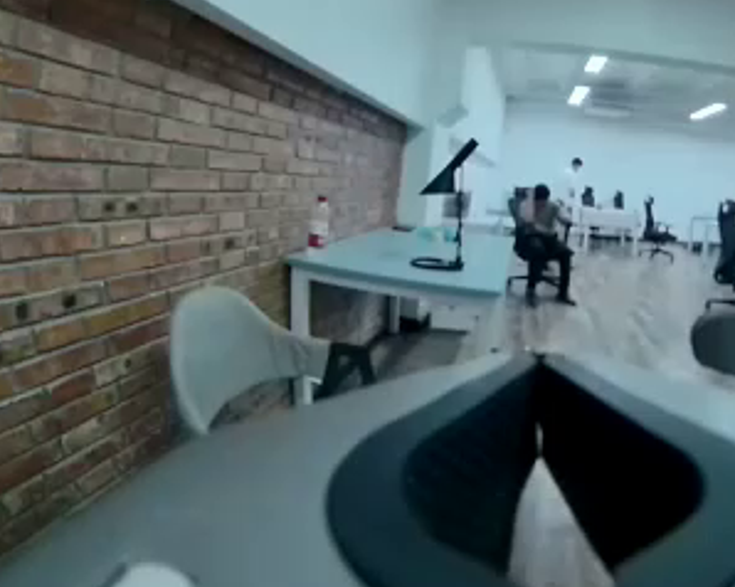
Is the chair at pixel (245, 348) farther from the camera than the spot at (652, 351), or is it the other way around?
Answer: The spot at (652, 351)
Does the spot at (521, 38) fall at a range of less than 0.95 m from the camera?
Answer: No
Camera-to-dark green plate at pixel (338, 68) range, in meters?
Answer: Not in the image
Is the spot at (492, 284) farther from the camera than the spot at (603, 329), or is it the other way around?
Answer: The spot at (603, 329)
